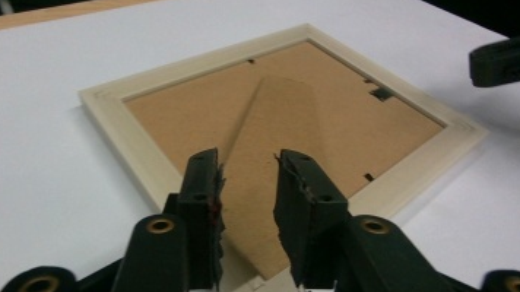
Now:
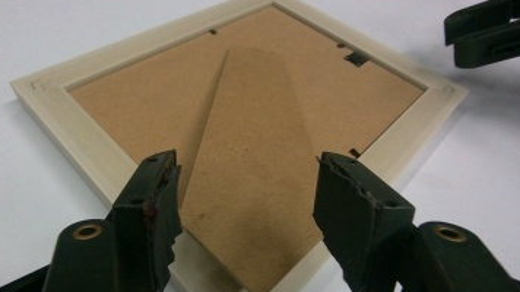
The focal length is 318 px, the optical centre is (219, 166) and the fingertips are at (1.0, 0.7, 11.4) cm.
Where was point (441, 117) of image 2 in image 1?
[458, 153]
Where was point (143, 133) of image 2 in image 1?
[183, 142]
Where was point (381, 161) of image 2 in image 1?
[393, 186]
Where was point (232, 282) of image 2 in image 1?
[246, 272]
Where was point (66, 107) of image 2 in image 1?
[121, 115]
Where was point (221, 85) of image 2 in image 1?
[253, 107]
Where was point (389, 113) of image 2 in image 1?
[406, 144]
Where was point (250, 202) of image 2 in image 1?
[267, 204]
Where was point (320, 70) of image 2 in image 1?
[345, 102]
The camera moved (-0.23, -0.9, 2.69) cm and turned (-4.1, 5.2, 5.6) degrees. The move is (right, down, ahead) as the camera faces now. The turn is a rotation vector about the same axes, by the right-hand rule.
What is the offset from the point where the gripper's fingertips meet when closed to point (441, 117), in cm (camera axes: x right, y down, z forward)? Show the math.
Same point in image 1: (458, 153)
Lens distortion: small
With the camera's turn undone = (458, 153) rotated by (4.1, -5.2, -5.6) degrees = (414, 111)
Disparity in x = 414 - 441 = -27 px
Pixels from centre = 414 - 219 = 195 px
Depth = (focal length * move right - pixels from centre * move ahead) / disparity = (318 * (-0.23) - 195 * 2.69) / (-27) = (-73.14 - 524.55) / (-27) = -597.69 / (-27) = 22.1 cm
Right of the camera ~ 15.6 cm
Down from the camera ~ -3.5 cm
Offset = (right, down, depth) - fingertips = (15.6, -3.5, 22.1) - (1.0, 0.7, 11.4) = (14.6, -4.2, 10.7) cm
Would closing now pinch that exact spot? no
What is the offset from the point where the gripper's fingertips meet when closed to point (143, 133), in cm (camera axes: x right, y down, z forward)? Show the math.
Same point in image 1: (183, 142)
Lens distortion: small
With the camera's turn undone = (183, 142) rotated by (4.1, -5.2, -5.6) degrees = (150, 124)
Disparity in y = 124 - 133 = -9 px, too small to triangulate
Depth ~ 18.6 cm
Right of the camera = (x - centre x) * depth / focal length = (143 - 219) * 18.6 / 318 = -4.4 cm
Down from the camera = (y - centre y) * depth / focal length = (133 - 166) * 18.6 / 318 = -1.9 cm
Offset = (right, down, depth) - fingertips = (-4.4, -1.9, 18.6) - (1.0, 0.7, 11.4) = (-5.4, -2.6, 7.2) cm
Would closing now pinch that exact spot? no
